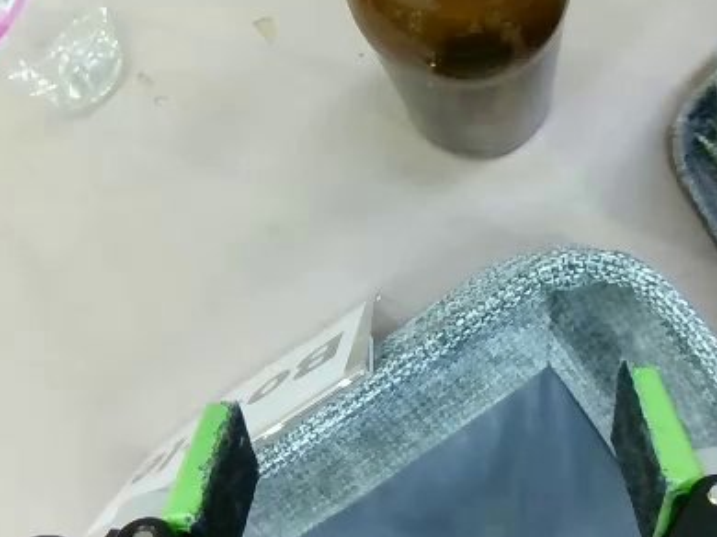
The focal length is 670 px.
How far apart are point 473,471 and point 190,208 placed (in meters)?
0.15

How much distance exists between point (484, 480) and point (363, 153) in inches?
5.19

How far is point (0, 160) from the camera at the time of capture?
0.955 ft

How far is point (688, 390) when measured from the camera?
0.527 feet

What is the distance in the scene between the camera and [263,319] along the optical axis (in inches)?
10.26

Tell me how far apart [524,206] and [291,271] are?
93 mm

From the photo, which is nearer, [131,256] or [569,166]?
[569,166]

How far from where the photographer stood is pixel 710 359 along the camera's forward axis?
145 millimetres

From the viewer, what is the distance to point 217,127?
0.876 feet

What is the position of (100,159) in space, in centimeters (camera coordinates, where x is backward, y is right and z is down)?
(-27.9, -11.5, -4.8)

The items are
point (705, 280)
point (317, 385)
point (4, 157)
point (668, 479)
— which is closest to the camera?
point (668, 479)

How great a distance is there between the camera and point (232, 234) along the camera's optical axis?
0.867ft

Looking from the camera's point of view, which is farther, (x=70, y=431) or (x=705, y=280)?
(x=70, y=431)

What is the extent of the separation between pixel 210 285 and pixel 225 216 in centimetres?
2.9

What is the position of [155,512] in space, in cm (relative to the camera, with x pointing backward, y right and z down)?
(-10.8, -3.5, 4.3)

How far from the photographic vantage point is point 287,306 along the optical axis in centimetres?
25.9

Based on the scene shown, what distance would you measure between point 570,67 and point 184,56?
0.16m

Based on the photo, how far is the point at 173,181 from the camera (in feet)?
0.89

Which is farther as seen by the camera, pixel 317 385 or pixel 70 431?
pixel 70 431

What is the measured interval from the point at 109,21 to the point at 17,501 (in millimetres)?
236

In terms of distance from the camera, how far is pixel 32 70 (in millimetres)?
238

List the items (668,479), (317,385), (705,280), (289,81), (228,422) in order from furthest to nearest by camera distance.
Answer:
(289,81) > (705,280) > (317,385) > (228,422) > (668,479)

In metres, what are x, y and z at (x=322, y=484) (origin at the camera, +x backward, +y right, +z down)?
(-0.245, -0.013, 0.082)
